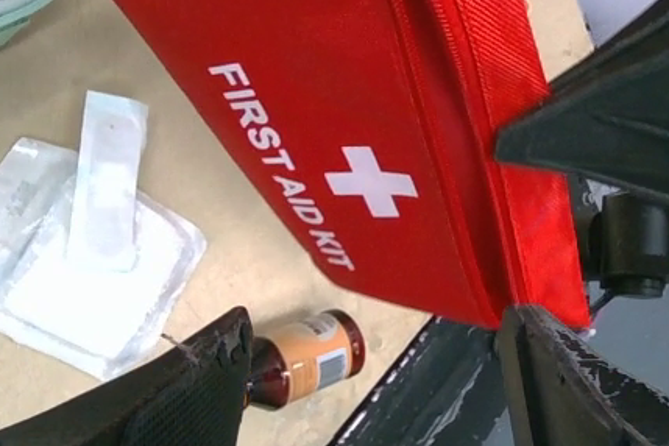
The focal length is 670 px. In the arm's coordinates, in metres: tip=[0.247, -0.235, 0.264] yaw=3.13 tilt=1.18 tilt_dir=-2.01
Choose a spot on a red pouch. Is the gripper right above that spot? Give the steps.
Red pouch: at (329, 21)
Where the gripper would land: (39, 319)
Offset right in the image ≈ 0.011 m
Offset up in the image ≈ 0.087 m
Image right, in the arm's axes = (cos(yaw), sin(yaw)) = (cos(3.13), sin(3.13)) = (-1.000, 0.012)
Image up, in the arm's axes = (-sin(yaw), cos(yaw)) = (-0.012, -1.000)
Move = offset right × image right + offset up × image up = 0.011 × (-1.000, 0.012) + 0.087 × (-0.012, -1.000) = (-0.012, -0.087) m
Goal = tip + move = (0.247, -0.235) + (-0.012, -0.087) = (0.235, -0.322) m
Distance to move = √((-0.012)² + (-0.087)²) = 0.088 m
Lined up (within 0.02 m)? 0.088 ≥ 0.02, so no
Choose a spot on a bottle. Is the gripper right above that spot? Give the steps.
Bottle: at (306, 356)
Where the gripper would land: (39, 319)
Offset right in the image ≈ 0.135 m
Offset up in the image ≈ -0.019 m
Image right, in the arm's axes = (cos(yaw), sin(yaw)) = (cos(3.13), sin(3.13)) = (-1.000, 0.012)
Image up, in the arm's axes = (-sin(yaw), cos(yaw)) = (-0.012, -1.000)
Move = offset right × image right + offset up × image up = 0.135 × (-1.000, 0.012) + (-0.019) × (-0.012, -1.000) = (-0.135, 0.021) m
Goal = tip + move = (0.247, -0.235) + (-0.135, 0.021) = (0.112, -0.214) m
Distance to move = √((-0.135)² + 0.021²) = 0.137 m
Lined up (within 0.02 m)? 0.137 ≥ 0.02, so no
